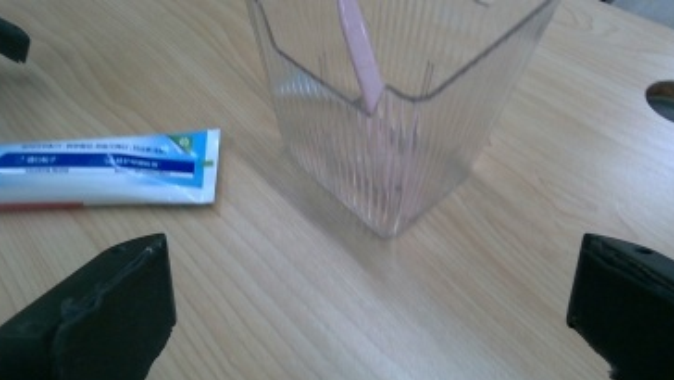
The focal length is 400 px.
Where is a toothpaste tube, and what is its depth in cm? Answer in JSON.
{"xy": [156, 169], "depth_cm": 24.1}
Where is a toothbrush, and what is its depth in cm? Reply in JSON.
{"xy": [352, 23], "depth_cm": 20.1}
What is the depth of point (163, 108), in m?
0.29
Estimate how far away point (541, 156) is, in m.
0.26
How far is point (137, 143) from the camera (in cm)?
24.7
